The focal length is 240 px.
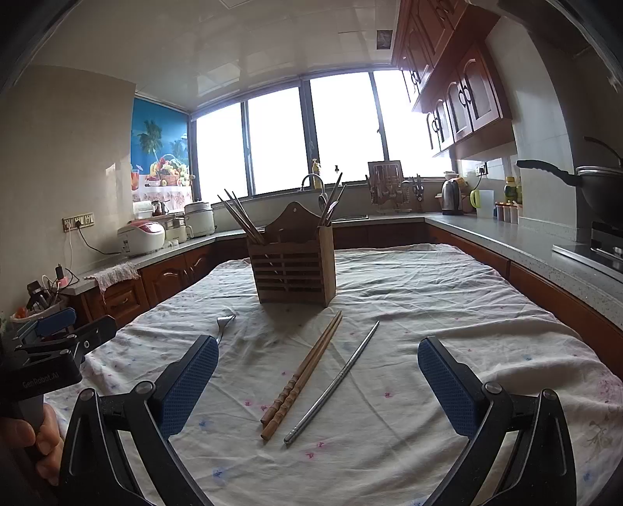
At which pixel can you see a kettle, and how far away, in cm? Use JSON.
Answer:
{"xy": [451, 196], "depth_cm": 122.2}

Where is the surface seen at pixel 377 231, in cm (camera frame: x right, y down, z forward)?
(34.9, -20.1, 131.9)

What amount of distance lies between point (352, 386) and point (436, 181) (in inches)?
72.55

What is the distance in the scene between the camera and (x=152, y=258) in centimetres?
100.1

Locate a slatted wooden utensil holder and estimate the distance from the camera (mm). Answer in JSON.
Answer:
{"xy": [294, 268], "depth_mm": 396}

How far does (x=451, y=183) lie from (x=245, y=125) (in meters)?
1.85

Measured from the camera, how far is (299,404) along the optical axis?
7.43 inches

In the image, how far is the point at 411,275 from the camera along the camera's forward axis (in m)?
0.48

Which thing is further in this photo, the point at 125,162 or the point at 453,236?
the point at 125,162

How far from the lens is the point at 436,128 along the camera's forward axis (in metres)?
1.35

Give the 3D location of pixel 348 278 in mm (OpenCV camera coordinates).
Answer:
(69, 26, 509)

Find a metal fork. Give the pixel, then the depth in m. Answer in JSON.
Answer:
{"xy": [224, 325], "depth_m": 0.346}

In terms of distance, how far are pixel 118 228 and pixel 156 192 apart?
600mm

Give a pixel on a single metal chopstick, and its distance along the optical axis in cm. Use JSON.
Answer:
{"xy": [336, 381], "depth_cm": 21.3}

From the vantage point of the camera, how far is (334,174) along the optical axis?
1902 millimetres

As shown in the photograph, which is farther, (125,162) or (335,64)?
(335,64)

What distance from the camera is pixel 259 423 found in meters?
0.17

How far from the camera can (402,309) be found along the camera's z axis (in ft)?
1.12

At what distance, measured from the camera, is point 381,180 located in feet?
5.25

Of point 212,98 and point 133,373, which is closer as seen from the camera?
point 133,373

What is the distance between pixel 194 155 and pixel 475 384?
2.68 metres
